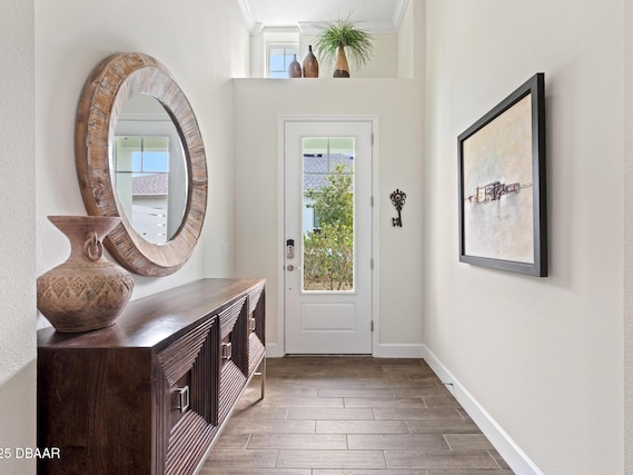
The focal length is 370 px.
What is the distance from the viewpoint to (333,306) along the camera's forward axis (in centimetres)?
349

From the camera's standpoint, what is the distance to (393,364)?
324 cm

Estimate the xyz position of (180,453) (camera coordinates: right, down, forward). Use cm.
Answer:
(-42, 67, 116)

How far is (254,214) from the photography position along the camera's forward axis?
3.47m

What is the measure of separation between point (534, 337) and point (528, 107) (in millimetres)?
996

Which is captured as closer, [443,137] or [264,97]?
[443,137]

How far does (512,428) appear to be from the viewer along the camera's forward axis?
5.85 feet

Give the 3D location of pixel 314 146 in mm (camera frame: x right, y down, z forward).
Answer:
(-18, -855, 3474)

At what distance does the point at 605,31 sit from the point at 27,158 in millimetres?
1703

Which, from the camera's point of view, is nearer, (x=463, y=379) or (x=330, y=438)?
(x=330, y=438)

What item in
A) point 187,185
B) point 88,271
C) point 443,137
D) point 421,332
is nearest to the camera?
point 88,271

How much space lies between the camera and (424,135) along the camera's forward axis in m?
3.39

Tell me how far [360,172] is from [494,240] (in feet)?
5.63

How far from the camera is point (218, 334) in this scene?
1.53 meters

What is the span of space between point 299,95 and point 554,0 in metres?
2.33

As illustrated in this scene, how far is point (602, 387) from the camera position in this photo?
1.19 metres

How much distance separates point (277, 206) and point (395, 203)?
109cm

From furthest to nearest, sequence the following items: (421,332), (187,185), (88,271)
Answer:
(421,332) > (187,185) > (88,271)

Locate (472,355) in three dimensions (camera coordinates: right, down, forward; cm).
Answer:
(97, 73, 228)

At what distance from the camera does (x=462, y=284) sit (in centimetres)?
247

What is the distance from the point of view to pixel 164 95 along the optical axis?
193 cm

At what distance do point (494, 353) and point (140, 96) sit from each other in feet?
7.20
